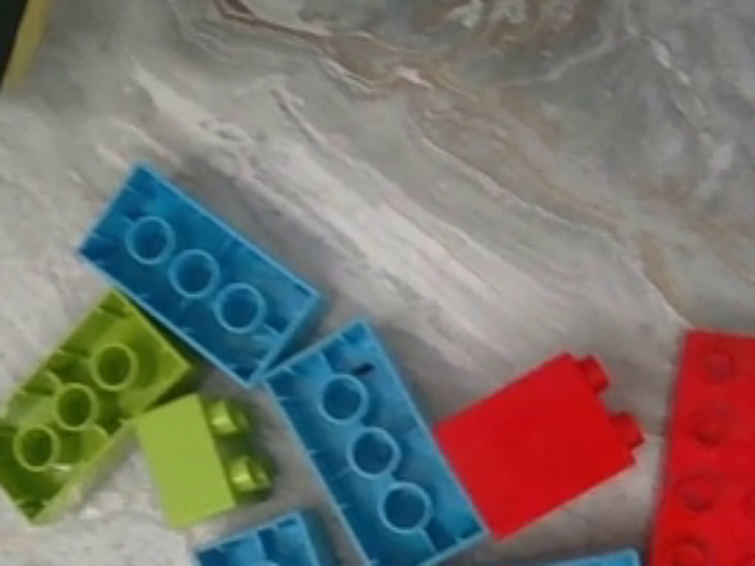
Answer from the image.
1. From the camera's angle, does the small blue brick at (240,309) head right if it's pushed at the red rectangular plastic brick at (745,392)?
Yes
2. From the camera's viewpoint, should the red rectangular plastic brick at (745,392) be moved right or left to close the sideways gap to the small blue brick at (240,309)?
Left
3. Suppose the image is rotated 180 degrees. Which of the small blue brick at (240,309) or the light blue brick at (345,400) would end up nearer the bottom edge?
The small blue brick
